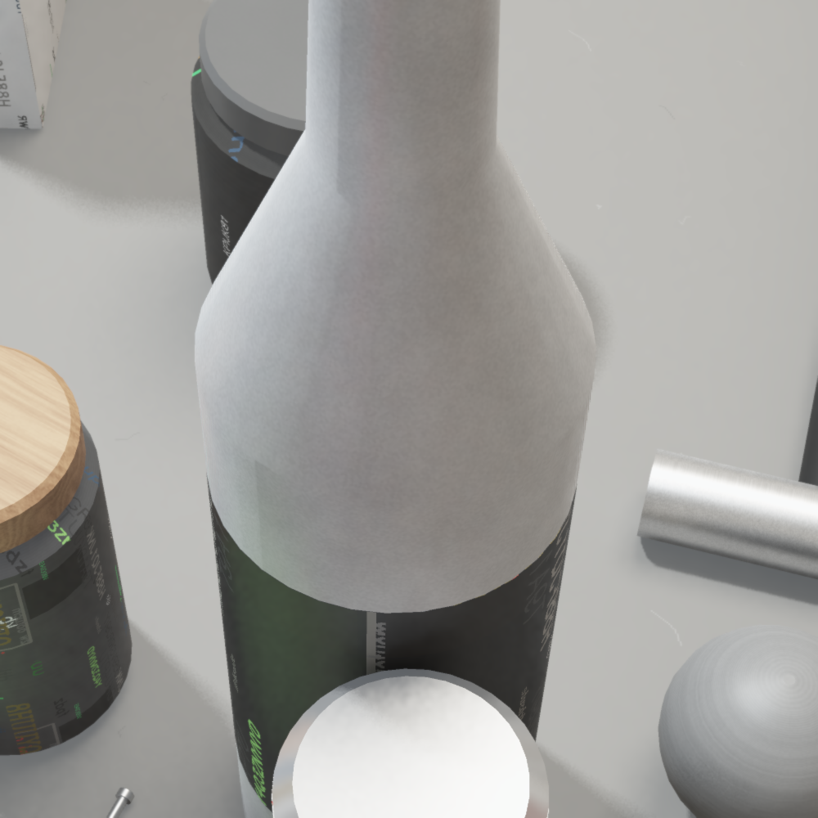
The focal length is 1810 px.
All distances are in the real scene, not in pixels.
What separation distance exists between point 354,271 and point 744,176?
1.206ft

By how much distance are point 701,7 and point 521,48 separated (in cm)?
7.5

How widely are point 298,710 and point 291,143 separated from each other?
18.8cm

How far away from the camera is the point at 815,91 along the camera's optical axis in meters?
0.669

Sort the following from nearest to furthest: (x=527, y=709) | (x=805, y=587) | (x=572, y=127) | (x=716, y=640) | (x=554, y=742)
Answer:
(x=527, y=709), (x=716, y=640), (x=554, y=742), (x=805, y=587), (x=572, y=127)

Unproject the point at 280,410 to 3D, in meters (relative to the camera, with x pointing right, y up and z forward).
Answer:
(-0.022, 0.000, 0.318)

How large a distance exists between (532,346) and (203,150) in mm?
249

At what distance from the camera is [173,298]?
59.8 centimetres

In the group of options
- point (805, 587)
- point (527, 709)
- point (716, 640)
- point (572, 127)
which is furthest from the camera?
point (572, 127)

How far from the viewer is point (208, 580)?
53.0 centimetres

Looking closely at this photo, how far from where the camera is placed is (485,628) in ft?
1.187

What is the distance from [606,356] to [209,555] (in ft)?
0.479

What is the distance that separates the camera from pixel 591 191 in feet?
2.078

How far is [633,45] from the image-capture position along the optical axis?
0.682 metres

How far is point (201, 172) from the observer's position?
1.820 feet

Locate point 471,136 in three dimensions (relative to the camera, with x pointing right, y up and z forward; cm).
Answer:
(1.0, 4.3, 28.8)

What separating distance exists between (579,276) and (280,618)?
0.896ft

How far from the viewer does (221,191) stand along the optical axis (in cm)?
54.4

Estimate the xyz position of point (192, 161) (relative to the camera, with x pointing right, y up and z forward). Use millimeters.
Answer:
(-76, 87, 638)

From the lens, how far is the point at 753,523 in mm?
519

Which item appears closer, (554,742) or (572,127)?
(554,742)

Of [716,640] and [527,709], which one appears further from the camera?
[716,640]

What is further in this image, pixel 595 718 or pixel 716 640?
pixel 595 718
